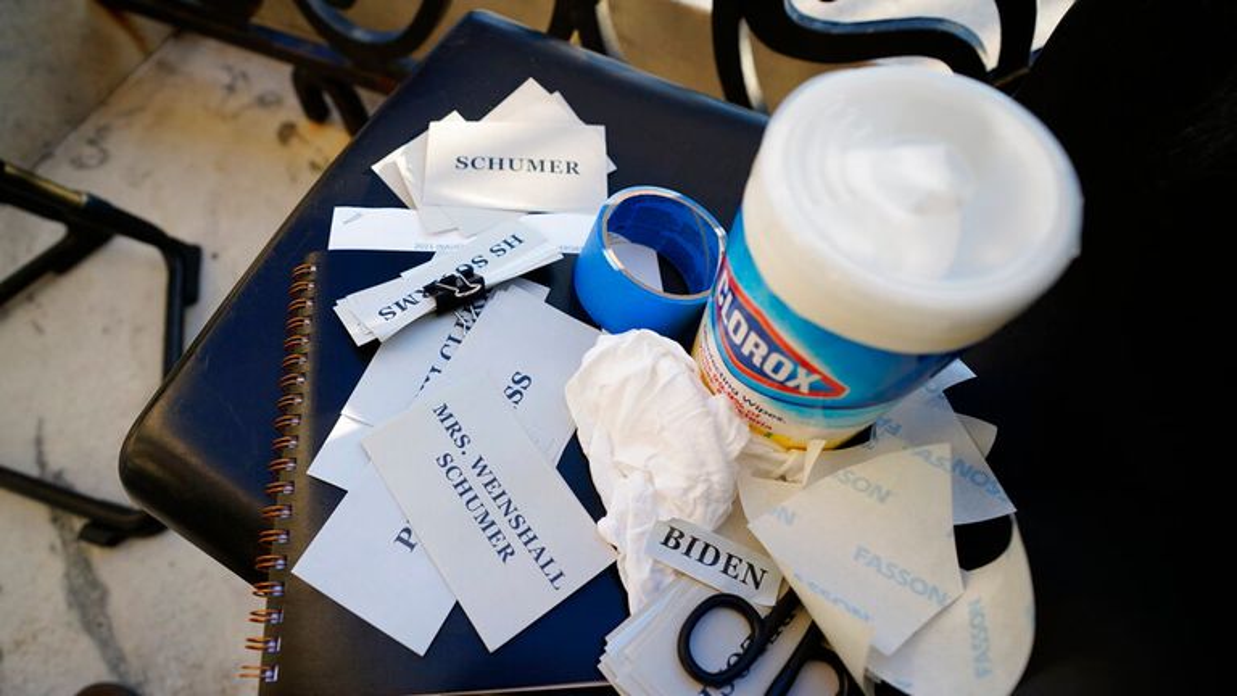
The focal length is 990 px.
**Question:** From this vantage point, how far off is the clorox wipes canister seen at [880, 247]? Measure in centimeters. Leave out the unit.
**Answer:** 32.3

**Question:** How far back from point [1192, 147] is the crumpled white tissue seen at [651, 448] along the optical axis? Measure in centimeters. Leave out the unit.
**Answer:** 9.2

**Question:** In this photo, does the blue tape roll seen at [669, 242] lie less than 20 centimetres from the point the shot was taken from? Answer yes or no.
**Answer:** no

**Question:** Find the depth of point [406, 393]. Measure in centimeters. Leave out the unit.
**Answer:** 50.3

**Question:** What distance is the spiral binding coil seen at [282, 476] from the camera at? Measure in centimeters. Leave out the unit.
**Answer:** 48.5

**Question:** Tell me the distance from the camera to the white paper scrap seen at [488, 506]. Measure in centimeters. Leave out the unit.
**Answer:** 47.5

